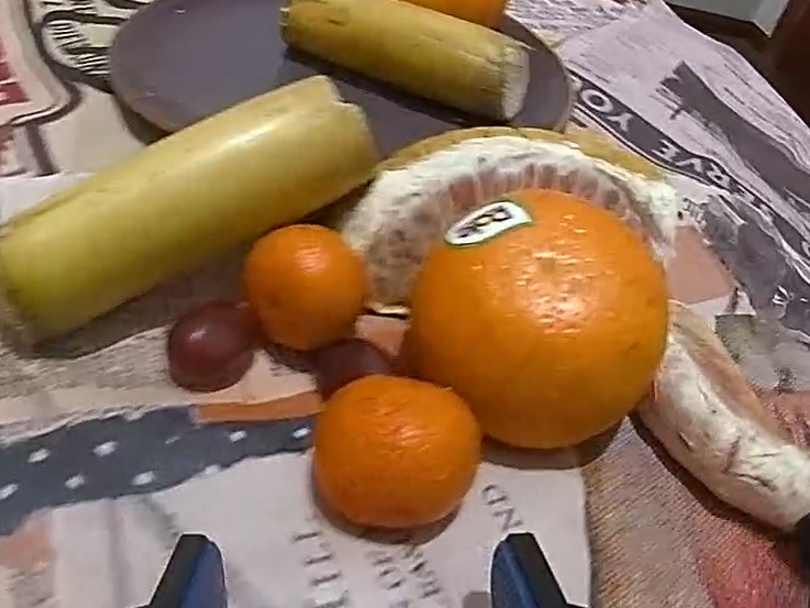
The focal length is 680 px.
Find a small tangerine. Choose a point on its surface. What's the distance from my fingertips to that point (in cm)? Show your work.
Where the fingertips would meet: at (360, 558), depth ≈ 13.1 cm
Small tangerine: at (395, 452), depth ≈ 13.5 cm
Forward = object depth - fingertip depth = 13.5 - 13.1 = 0.4 cm
Right of the fingertips ≈ 0.7 cm
Down from the fingertips ≈ -2.1 cm
Distance = √(forward² + right² + down²) = √(0.4² + 0.7² + (-2.1)²) = 2.2 cm
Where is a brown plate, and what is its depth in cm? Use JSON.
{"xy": [204, 44], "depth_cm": 26.4}
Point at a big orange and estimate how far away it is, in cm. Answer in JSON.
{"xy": [541, 321], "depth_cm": 14.6}
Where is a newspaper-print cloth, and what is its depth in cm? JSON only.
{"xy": [8, 375], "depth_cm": 15.8}
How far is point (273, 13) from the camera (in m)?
0.29
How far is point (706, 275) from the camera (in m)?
0.22
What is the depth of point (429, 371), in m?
0.16
